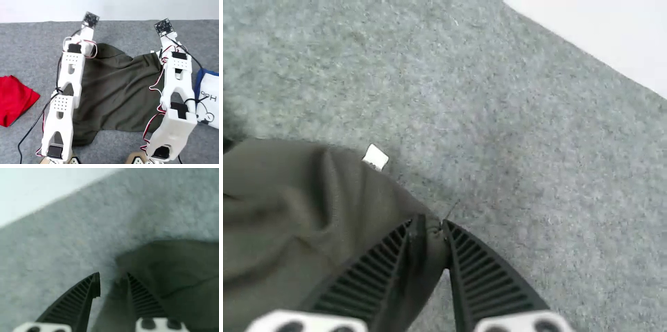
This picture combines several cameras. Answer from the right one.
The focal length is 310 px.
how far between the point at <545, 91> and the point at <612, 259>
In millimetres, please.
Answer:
roughly 144 millimetres
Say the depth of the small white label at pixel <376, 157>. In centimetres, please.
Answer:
roughly 19.2 centimetres
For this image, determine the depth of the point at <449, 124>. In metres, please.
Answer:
roughly 0.215 metres
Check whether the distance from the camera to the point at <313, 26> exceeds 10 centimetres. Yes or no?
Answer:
yes
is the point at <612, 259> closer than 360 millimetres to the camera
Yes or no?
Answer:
yes
